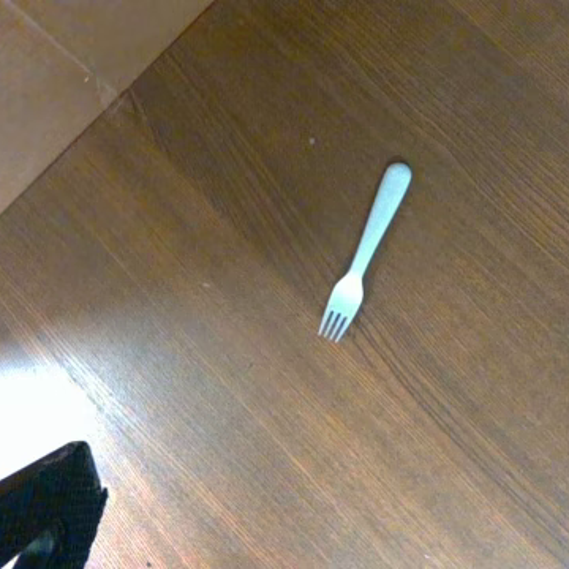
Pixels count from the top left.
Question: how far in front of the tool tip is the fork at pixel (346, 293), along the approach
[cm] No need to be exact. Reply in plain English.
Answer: 32 cm.

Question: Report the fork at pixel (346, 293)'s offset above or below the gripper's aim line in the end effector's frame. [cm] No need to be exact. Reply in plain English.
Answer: Shift 13 cm down.

